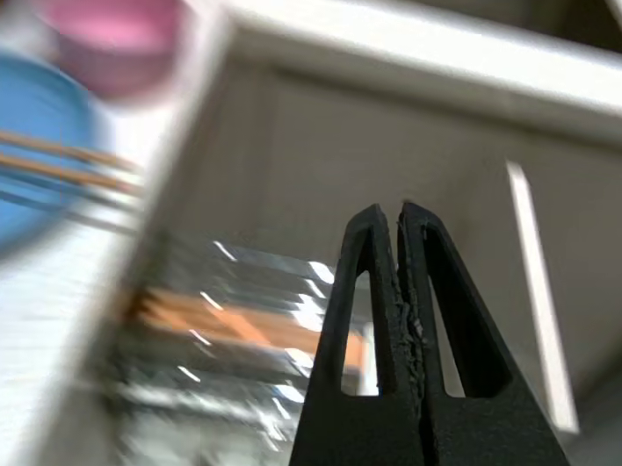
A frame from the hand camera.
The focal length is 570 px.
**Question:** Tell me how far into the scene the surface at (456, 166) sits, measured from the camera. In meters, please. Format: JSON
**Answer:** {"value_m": 0.707}

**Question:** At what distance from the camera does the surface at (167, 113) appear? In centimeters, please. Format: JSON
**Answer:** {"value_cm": 48.2}

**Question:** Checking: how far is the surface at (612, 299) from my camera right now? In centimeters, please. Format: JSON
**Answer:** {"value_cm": 86.3}

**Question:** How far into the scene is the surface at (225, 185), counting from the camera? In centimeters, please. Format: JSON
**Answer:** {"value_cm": 77.3}

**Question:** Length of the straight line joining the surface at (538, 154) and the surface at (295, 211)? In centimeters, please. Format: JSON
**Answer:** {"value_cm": 32.4}

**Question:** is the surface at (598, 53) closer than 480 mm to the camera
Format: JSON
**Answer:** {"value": false}

